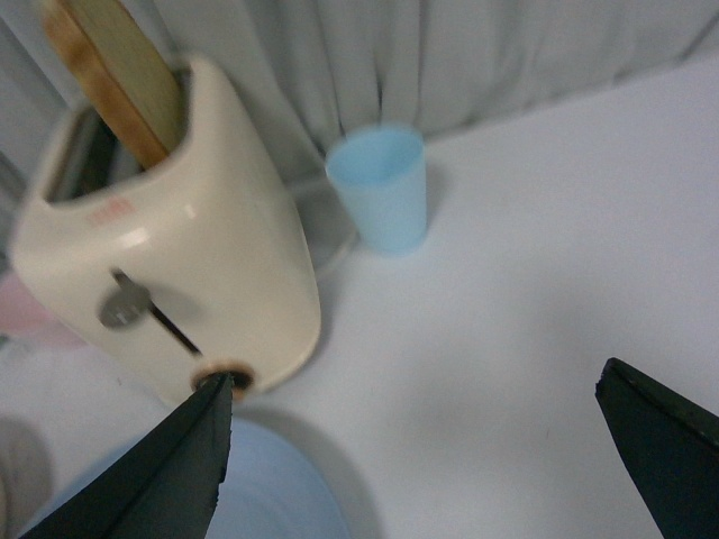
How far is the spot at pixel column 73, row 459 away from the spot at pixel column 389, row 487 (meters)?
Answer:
Just about 0.260m.
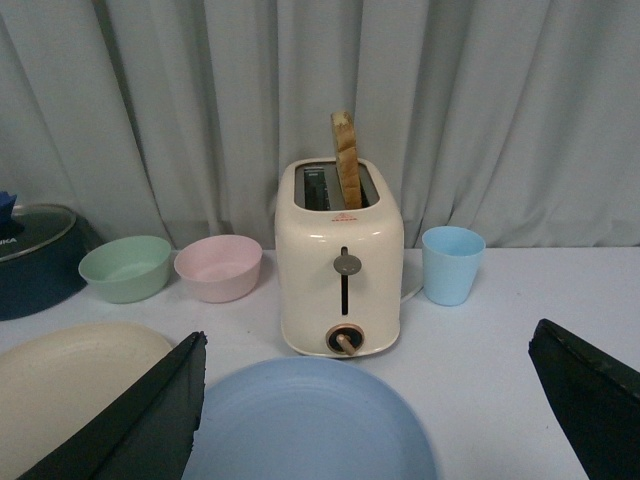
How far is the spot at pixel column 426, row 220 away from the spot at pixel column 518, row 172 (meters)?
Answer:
Just about 0.140m.
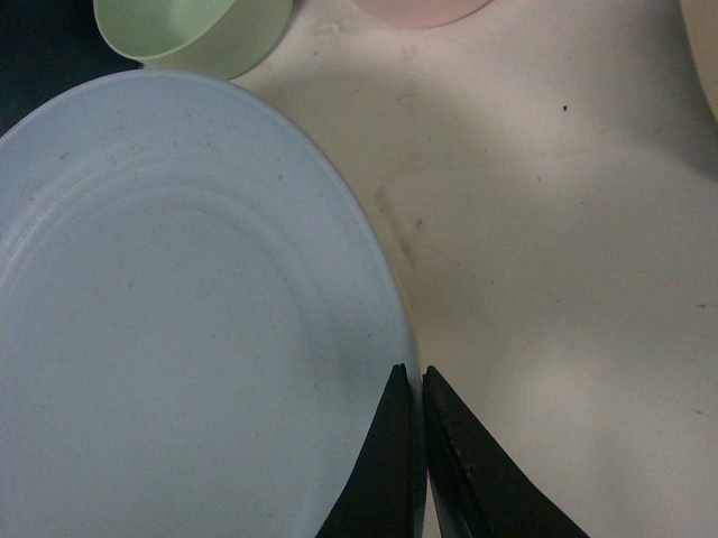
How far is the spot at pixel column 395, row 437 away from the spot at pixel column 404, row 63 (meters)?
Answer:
Just about 0.199m.
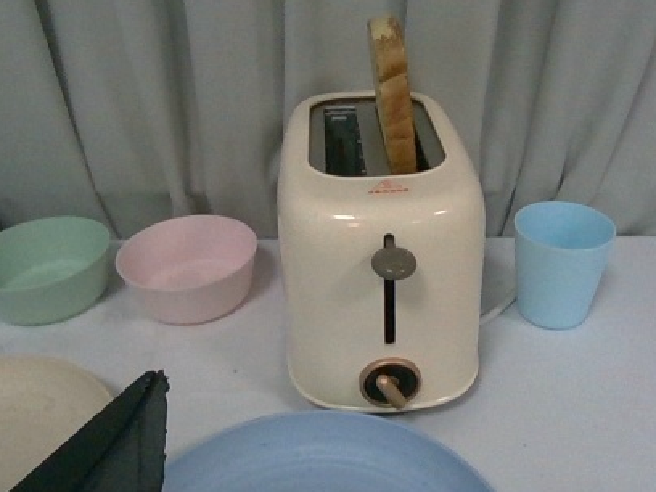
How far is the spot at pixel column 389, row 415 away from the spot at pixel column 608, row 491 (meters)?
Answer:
Just about 0.143m.
